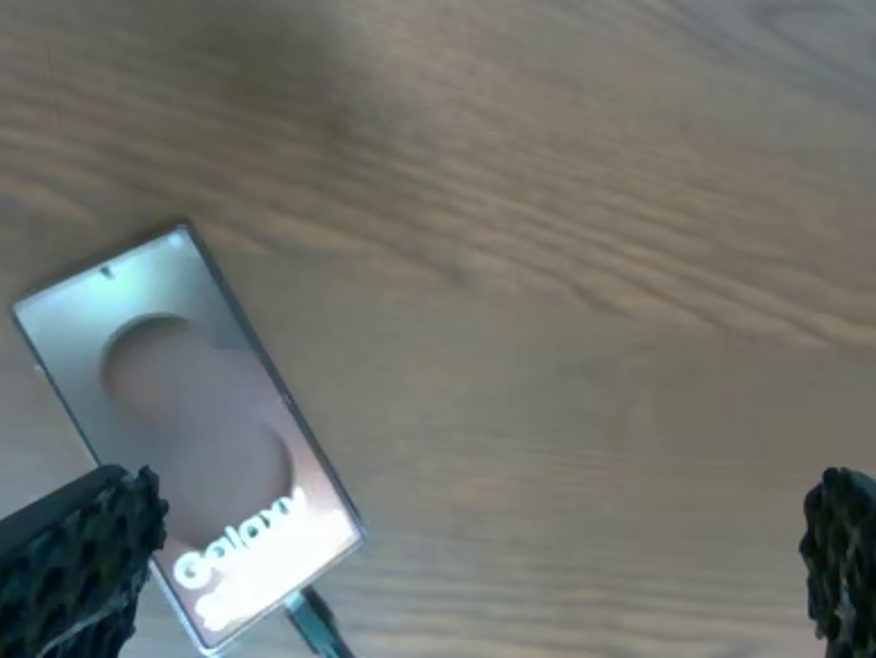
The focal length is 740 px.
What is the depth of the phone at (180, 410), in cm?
31.1
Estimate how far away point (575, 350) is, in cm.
40.9
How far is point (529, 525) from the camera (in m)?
0.37
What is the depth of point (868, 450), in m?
0.49
